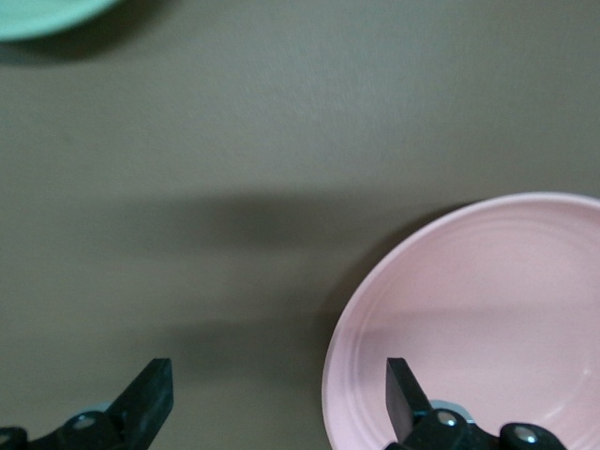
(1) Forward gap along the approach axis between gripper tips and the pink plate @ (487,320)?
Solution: Roughly 4cm.
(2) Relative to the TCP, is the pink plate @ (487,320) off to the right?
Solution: Yes.
